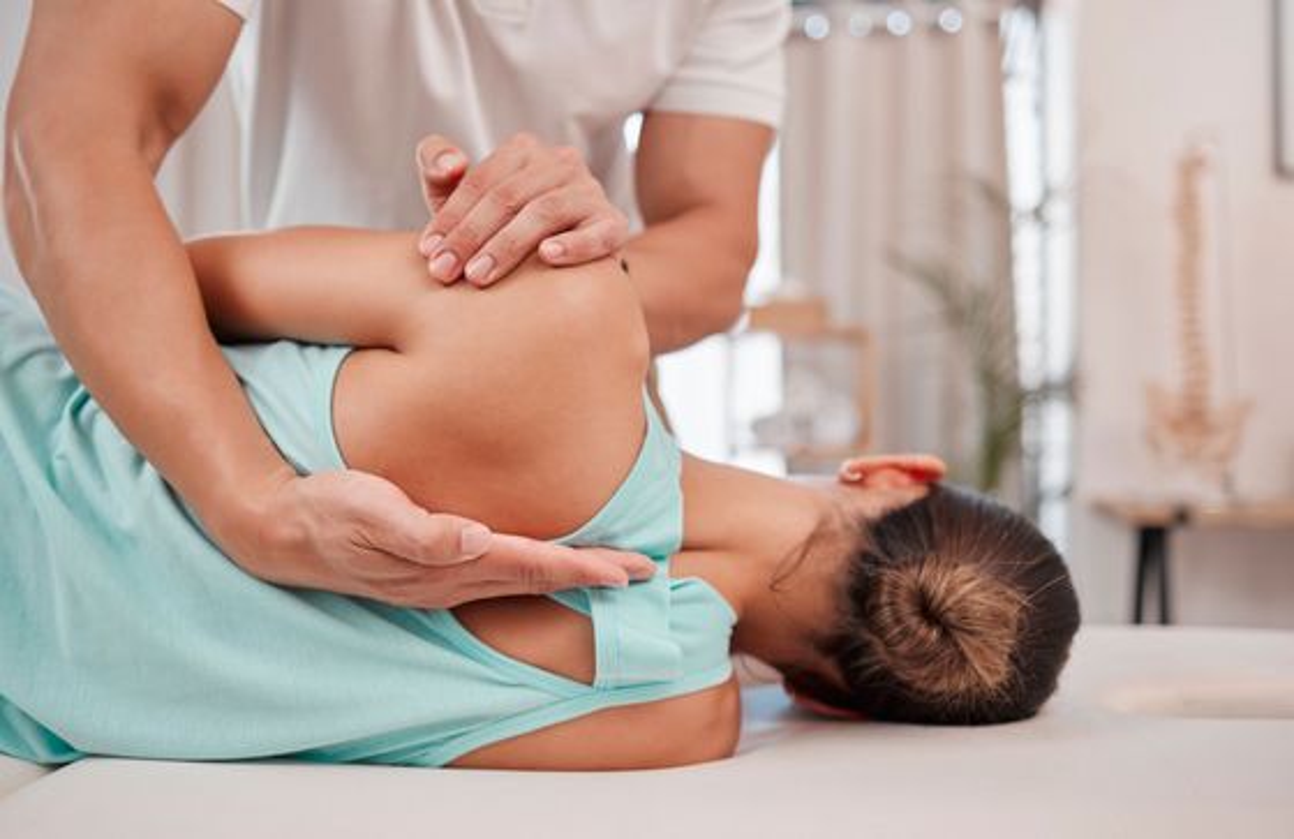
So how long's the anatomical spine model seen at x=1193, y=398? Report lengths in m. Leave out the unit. 0.750
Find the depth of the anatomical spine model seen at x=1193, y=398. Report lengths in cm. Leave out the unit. 456.3
